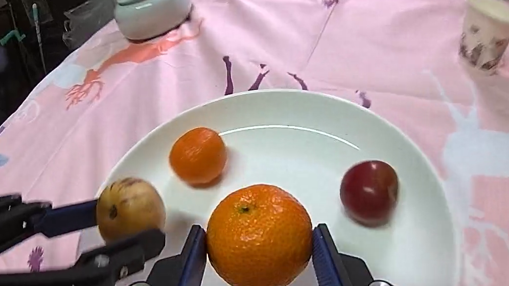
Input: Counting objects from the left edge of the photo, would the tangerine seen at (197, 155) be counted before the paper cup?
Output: yes
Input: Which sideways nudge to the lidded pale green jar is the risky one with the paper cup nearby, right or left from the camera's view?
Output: right
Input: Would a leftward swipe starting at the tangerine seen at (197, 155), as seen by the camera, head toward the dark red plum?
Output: no
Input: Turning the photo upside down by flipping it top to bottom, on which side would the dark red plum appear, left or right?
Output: right
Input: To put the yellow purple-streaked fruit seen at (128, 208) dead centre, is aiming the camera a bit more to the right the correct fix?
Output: no
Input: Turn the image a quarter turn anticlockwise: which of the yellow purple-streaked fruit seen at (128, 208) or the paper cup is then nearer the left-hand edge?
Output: the paper cup
